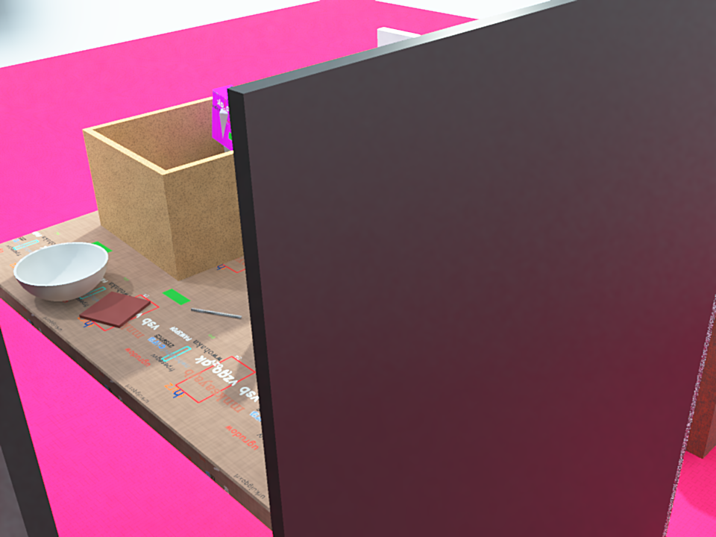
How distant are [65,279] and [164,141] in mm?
313

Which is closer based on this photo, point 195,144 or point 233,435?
point 233,435

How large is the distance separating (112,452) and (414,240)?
158.2 cm

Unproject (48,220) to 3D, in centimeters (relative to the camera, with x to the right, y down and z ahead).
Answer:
(-125.7, -19.5, 334.1)

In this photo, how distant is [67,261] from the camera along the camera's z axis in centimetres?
124.0

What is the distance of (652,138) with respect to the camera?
3.452ft

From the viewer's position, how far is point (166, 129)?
140.2 cm

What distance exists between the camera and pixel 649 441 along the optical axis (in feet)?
4.765

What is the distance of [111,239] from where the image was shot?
1348 mm

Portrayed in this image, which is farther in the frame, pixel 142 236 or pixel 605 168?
pixel 142 236

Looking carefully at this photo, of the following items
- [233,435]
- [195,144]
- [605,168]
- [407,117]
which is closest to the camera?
[407,117]

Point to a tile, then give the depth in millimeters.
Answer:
(115, 309), 1147 millimeters

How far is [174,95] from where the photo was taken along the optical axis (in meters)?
4.785

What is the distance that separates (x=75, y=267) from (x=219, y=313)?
265 mm

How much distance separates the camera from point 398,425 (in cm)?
86.3

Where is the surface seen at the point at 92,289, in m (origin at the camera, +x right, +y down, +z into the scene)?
(-0.381, 0.029, 1.179)

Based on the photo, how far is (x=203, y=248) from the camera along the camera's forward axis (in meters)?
1.233

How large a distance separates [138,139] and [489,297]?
736 mm
